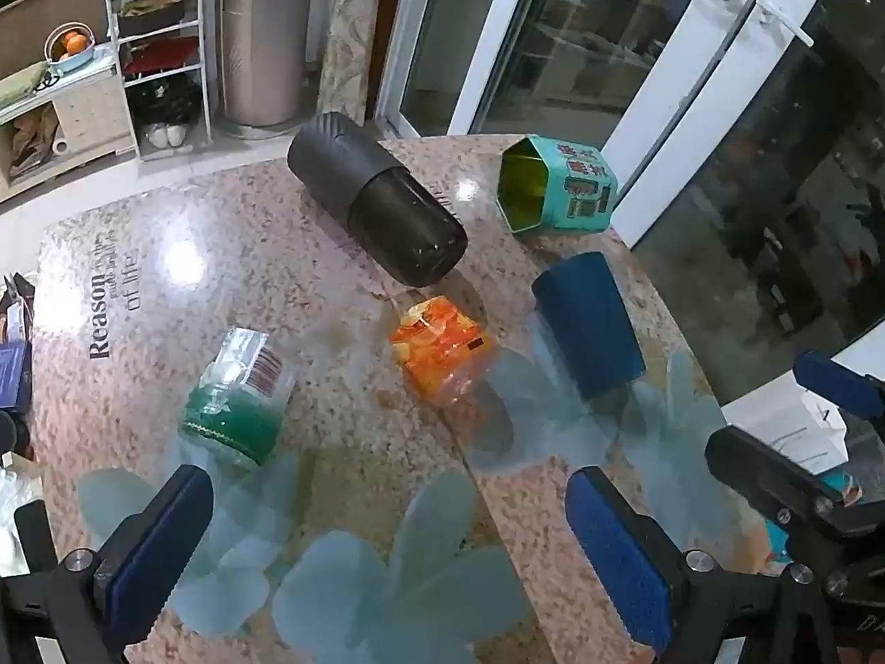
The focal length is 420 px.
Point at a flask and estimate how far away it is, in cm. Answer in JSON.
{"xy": [376, 203], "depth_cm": 32.2}
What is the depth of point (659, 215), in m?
0.698
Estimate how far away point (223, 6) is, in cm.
99.8
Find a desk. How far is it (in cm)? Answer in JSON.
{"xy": [281, 278], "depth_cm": 34.4}
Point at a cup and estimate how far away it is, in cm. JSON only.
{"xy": [589, 328], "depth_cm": 32.0}
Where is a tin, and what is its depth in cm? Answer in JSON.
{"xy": [557, 186], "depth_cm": 34.5}
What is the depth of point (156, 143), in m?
1.314
